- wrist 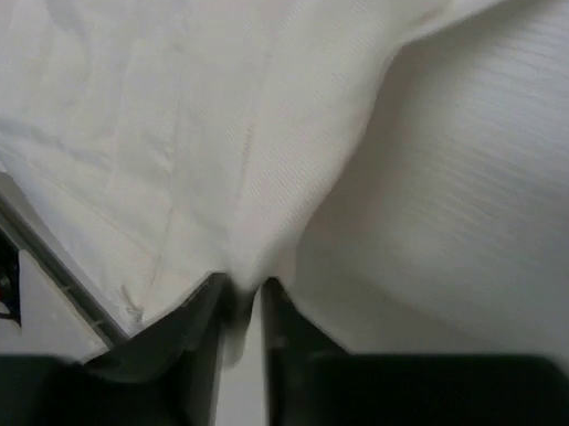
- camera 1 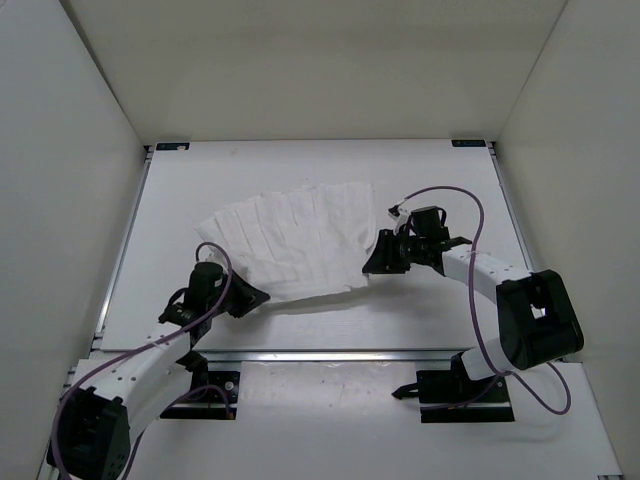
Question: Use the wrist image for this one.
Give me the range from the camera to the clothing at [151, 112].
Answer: around 8.5 inches

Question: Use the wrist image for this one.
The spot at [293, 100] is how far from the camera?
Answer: around 5.7 inches

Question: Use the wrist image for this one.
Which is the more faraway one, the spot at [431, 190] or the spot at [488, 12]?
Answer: the spot at [431, 190]

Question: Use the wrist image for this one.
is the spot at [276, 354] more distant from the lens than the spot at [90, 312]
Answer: no

